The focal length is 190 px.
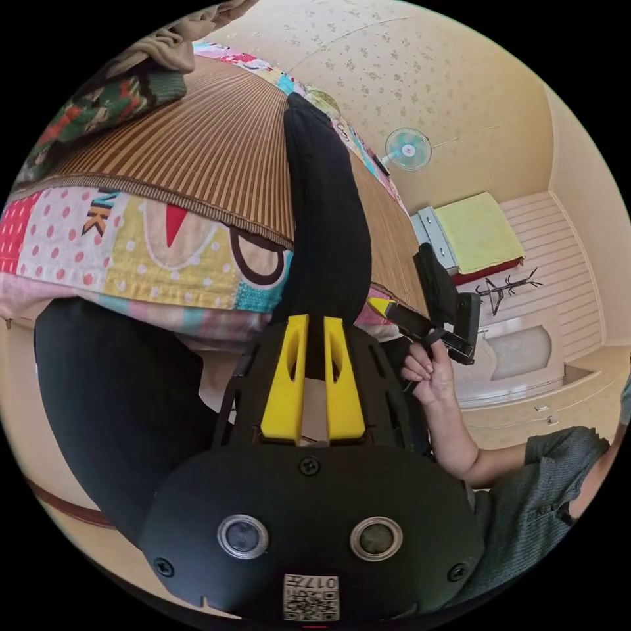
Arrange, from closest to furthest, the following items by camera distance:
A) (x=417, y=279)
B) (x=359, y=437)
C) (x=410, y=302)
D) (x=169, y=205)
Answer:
(x=359, y=437)
(x=169, y=205)
(x=410, y=302)
(x=417, y=279)

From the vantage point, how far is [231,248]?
0.563 feet

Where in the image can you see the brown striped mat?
(198,151)

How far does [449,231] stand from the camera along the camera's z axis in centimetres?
186.9

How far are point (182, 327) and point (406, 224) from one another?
136.6cm

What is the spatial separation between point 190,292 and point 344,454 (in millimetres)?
182

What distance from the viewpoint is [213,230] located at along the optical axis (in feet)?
0.511

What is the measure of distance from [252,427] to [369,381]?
0.053 metres

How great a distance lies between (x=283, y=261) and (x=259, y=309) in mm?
66

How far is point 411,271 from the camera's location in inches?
31.00

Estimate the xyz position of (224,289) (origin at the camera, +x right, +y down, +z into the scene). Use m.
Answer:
(-0.097, -0.034, 0.179)

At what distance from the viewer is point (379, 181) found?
0.968 meters

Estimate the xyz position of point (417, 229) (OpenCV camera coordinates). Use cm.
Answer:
(131.8, -121.2, 206.2)

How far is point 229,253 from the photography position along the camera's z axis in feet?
0.560

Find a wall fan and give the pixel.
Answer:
[408, 148]

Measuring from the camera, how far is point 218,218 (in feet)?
0.509

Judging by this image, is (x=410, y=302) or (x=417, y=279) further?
(x=417, y=279)

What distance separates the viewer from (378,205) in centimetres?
69.8

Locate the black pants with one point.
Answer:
(323, 211)

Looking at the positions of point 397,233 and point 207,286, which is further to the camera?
point 397,233

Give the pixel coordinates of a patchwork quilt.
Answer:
(131, 250)
